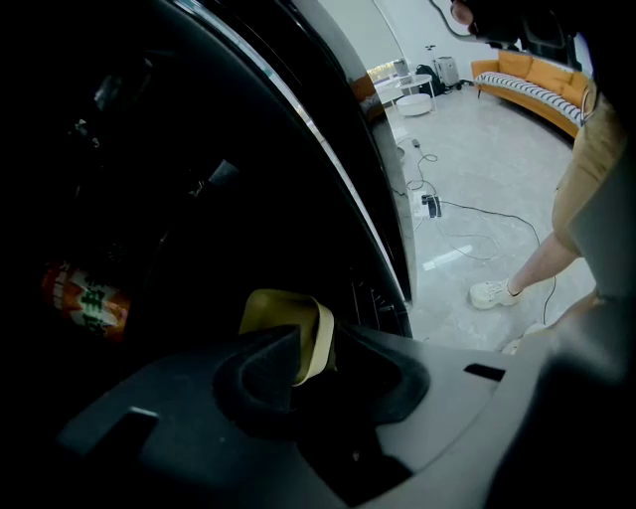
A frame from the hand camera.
Pixel [432, 252] lies at roughly 79.4 centimetres from the camera.
In camera coordinates, pixel [441, 240] has a depth of 78.6 centimetres.
The distance from the camera to pixel [419, 241] minus the distance to pixel [446, 305] comes out to 24.2 centimetres.
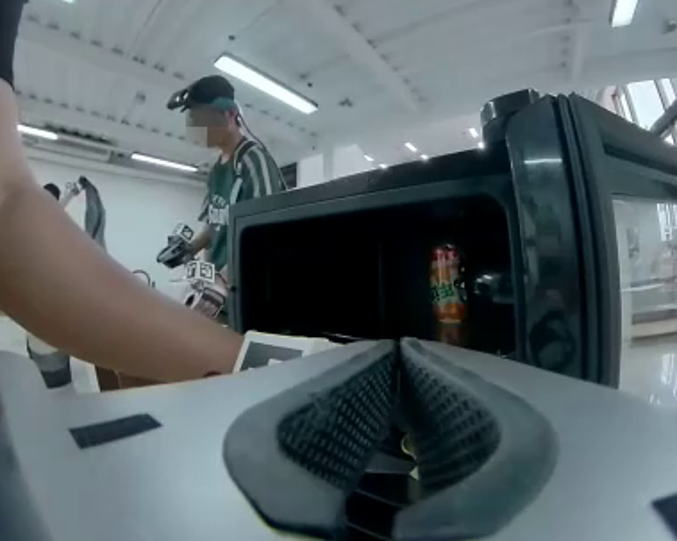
The can at [443, 281] lies at roughly 37.1 centimetres from the camera.
In camera coordinates, pixel [613, 6] has a depth of 66.9 centimetres.
